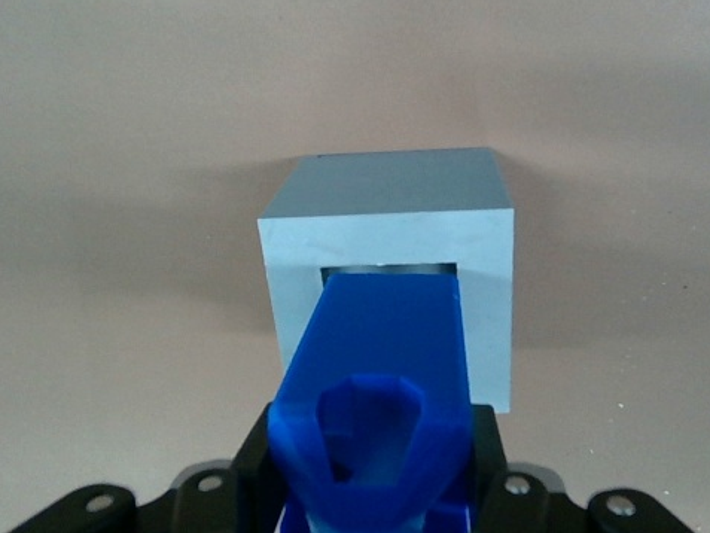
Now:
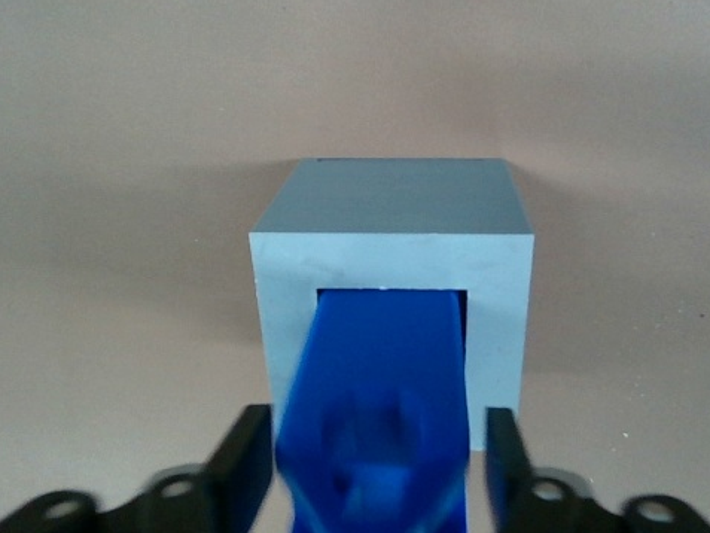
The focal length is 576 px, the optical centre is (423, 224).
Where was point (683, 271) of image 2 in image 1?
[665, 245]
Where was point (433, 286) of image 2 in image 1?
[426, 261]
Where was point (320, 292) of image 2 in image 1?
[324, 271]
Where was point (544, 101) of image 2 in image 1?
[523, 92]
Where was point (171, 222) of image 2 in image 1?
[185, 221]
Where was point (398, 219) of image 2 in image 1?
[391, 202]
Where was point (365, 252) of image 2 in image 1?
[362, 232]
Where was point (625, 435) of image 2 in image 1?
[621, 405]
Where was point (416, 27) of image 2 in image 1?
[401, 29]
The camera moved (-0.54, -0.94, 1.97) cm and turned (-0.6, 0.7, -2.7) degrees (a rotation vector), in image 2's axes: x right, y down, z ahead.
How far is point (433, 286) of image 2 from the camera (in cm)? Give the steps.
Same point in image 1: (426, 261)
Lens distortion: small
Corrected for the turn = (426, 261) rotated by (0.6, -0.7, 2.7) degrees = (417, 255)
Shift in y = 255 − 286 = -31 px
Pixels from centre = 255 − 224 = 31 px
Depth = (focal length × move down − pixels from centre × move ahead) / shift = (576 × (-0.94) − 31 × 1.97) / (-31) = (-541.44 − 61.07) / (-31) = -602.51 / (-31) = 19.4 cm
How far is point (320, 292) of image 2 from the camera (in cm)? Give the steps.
Same point in image 1: (324, 271)
Lens distortion: small
Corrected for the turn = (324, 271) rotated by (0.6, -0.7, 2.7) degrees = (315, 260)
Shift in y = 260 − 292 = -32 px
Pixels from centre = 260 − 224 = 36 px
Depth = (focal length × move down − pixels from centre × move ahead) / shift = (576 × (-0.94) − 36 × 1.97) / (-32) = (-541.44 − 70.92) / (-32) = -612.36 / (-32) = 19.1 cm
